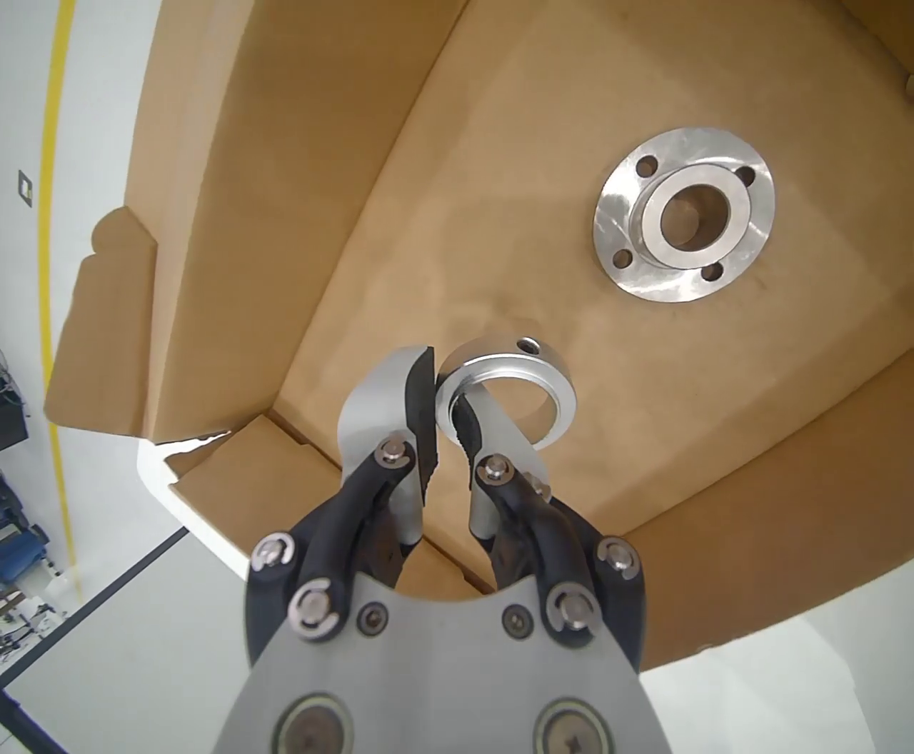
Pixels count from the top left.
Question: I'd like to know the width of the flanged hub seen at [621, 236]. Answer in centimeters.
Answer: around 5.7 cm

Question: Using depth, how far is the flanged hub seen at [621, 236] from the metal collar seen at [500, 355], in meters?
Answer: around 0.065 m

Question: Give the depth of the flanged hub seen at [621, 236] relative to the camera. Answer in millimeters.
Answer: around 119 mm

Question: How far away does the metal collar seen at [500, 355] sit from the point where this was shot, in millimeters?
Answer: around 104 mm

